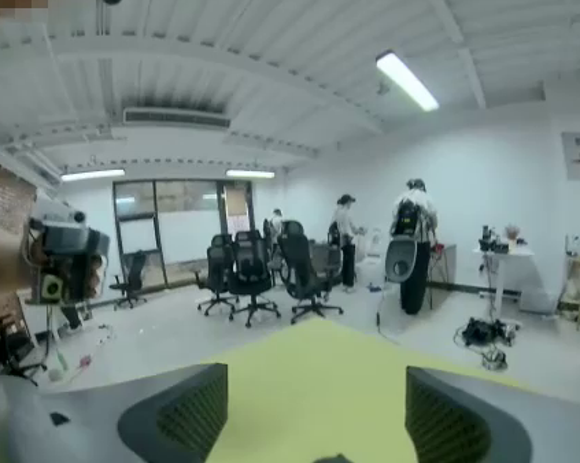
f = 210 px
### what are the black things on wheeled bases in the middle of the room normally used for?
sitting at a desk

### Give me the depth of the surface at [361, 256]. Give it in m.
It's about 3.80 m away.

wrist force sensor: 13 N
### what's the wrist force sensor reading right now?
the wrist force sensor reads 13 N.

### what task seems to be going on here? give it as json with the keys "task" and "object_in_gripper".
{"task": "unclear, the gripper is open over a yellow-green surface", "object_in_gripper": null}

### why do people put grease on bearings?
grease cuts down friction and wear so the bearing turns smoothly and lasts longer.

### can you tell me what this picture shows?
it's a wide-angle view from a gripper over a yellow-green surface, looking out at a white room with black office chairs and a few people wearing backpacks and caps.

